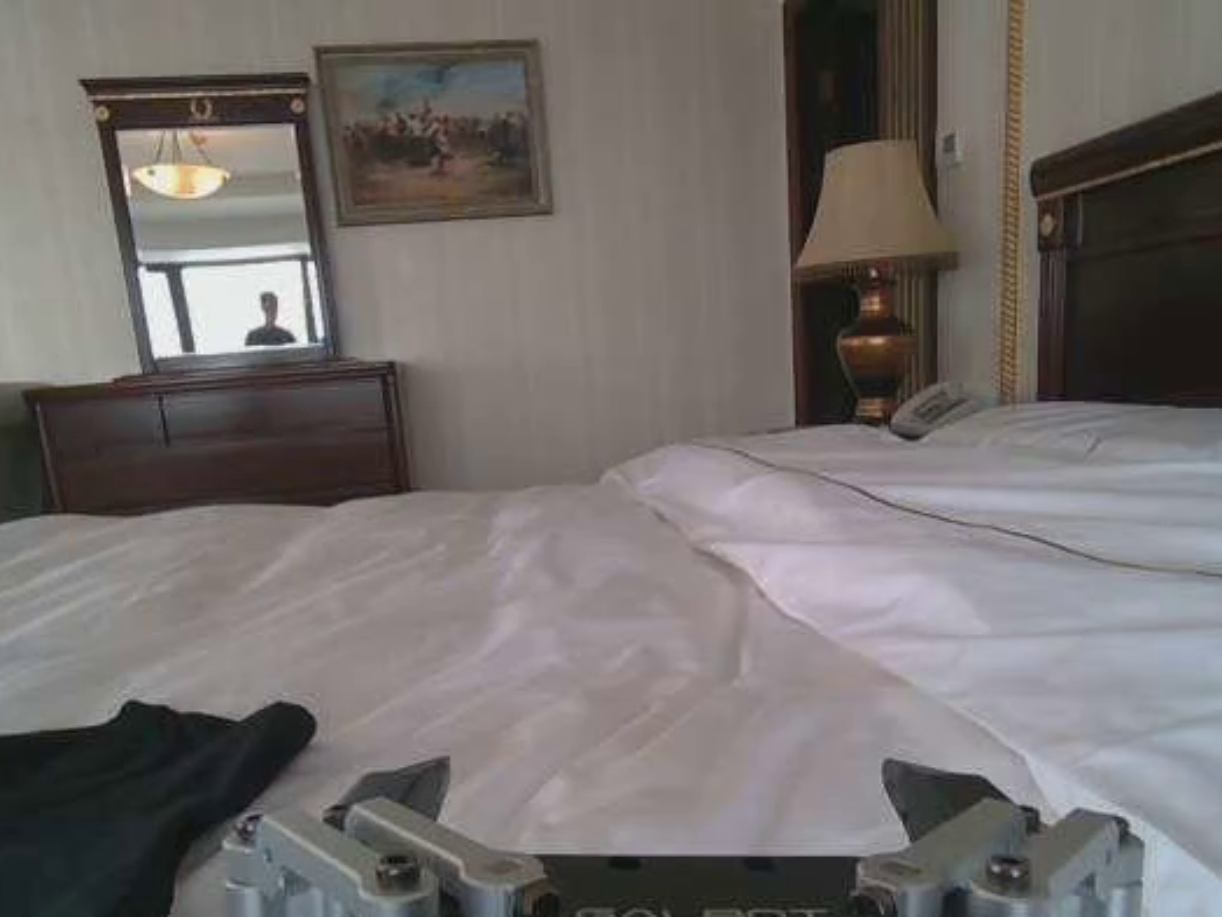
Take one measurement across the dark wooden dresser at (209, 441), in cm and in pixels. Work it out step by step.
Physical span ≈ 114.9 cm
Opposite edges: (42, 454), (403, 427)
Span in pixels = √((403 − 42)² + (454 − 427)²) = 362 px
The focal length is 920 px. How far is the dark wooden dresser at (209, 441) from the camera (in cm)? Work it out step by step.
Distance = focal length × physical span / span in pixels = 920 × 114.9 / 362 = 292.0 cm
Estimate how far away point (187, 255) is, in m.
3.282
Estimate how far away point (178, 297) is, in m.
3.305
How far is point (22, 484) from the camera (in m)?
3.076
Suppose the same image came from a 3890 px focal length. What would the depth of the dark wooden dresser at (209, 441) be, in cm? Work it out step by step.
Distance = focal length × physical span / span in pixels = 3890 × 114.9 / 362 = 1234.7 cm
